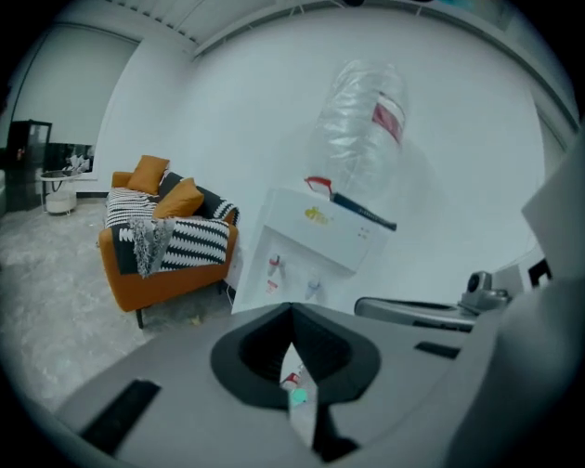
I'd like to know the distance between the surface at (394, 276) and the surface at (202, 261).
85.6cm.
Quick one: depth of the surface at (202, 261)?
60.0cm.
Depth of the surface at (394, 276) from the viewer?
48.8cm.
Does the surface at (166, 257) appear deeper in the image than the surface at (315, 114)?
No.
